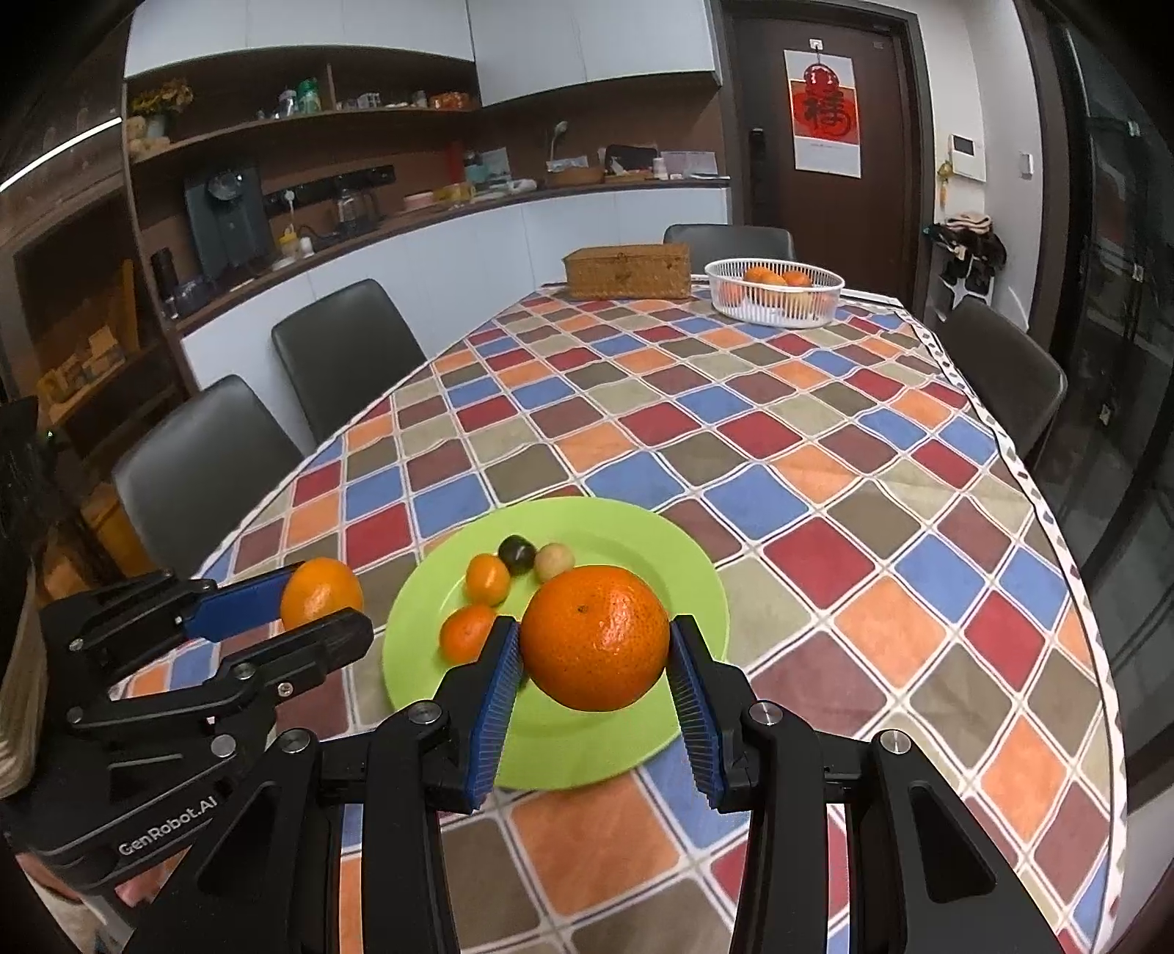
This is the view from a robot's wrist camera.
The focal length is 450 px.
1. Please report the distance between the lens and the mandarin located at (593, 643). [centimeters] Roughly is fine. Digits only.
11
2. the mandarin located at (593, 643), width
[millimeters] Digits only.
39
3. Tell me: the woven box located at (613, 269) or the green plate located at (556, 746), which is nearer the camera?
green plate
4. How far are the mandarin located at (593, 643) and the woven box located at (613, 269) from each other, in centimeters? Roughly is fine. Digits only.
88
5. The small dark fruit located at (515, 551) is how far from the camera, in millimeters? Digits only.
310
